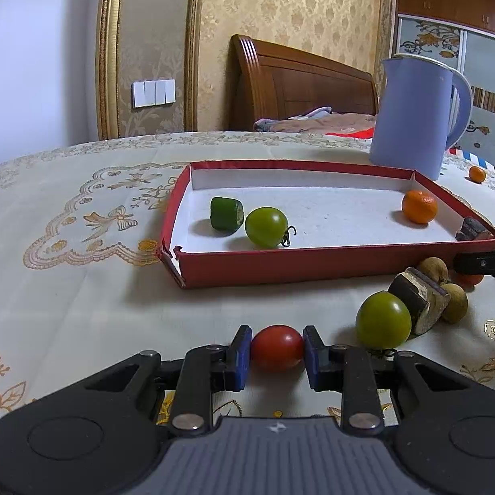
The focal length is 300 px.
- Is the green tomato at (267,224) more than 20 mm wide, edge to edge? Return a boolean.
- True
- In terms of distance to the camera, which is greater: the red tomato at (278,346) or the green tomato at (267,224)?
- My answer is the green tomato.
